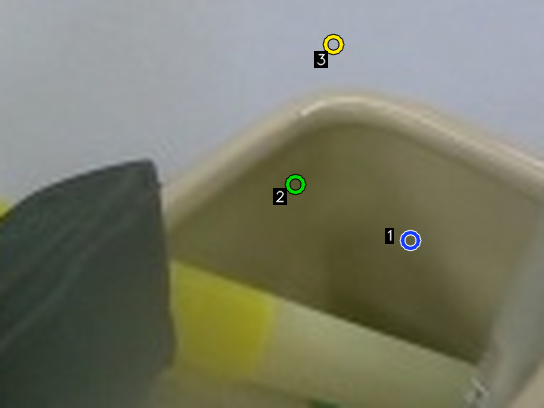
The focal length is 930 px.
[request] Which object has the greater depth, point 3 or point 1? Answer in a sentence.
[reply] In this photo, of point 3 and point 1, the more distant one is point 3.
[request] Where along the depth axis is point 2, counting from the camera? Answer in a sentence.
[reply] Point 2 is at a depth of 0.183 metres.
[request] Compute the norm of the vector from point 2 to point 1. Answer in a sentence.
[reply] The direct distance between point 2 and point 1 works out to 0.027 metres.
